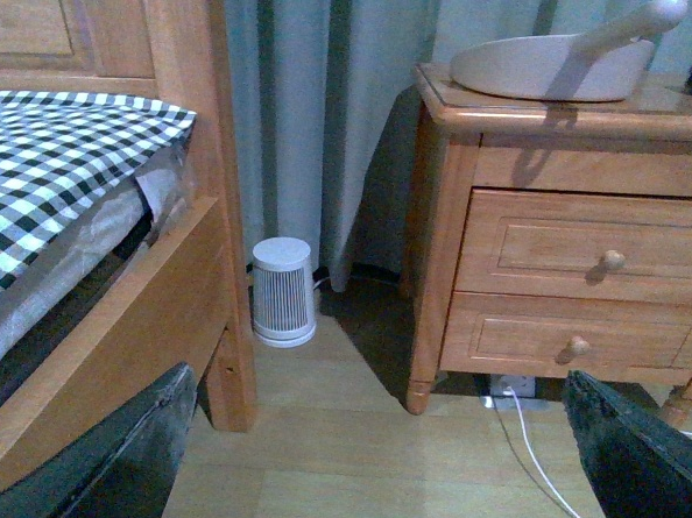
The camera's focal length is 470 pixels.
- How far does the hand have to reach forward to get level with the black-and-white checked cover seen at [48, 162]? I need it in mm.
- 233 millimeters
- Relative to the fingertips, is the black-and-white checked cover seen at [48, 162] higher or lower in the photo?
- higher
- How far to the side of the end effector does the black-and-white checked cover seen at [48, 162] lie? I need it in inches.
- 8.0 inches to the left
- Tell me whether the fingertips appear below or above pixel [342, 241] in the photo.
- below
